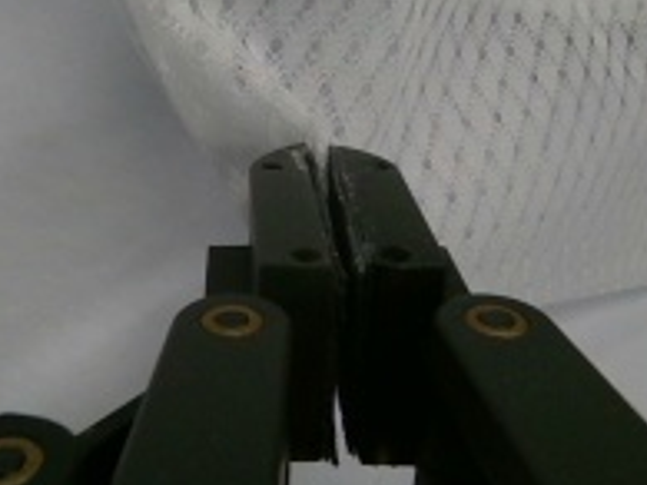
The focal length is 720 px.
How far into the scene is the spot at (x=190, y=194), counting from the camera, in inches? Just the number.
5.0
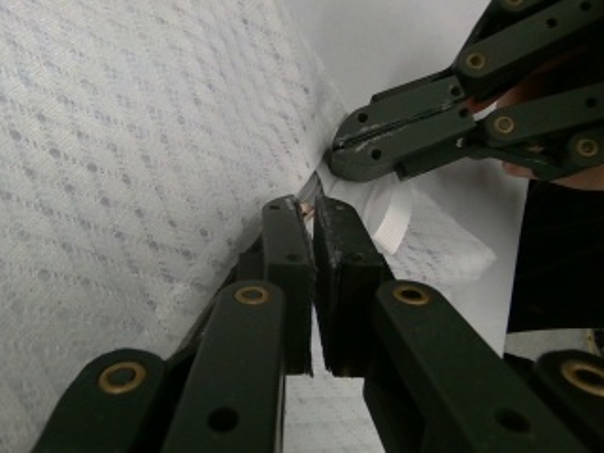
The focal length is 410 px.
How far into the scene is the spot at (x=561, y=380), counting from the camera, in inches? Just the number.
2.3
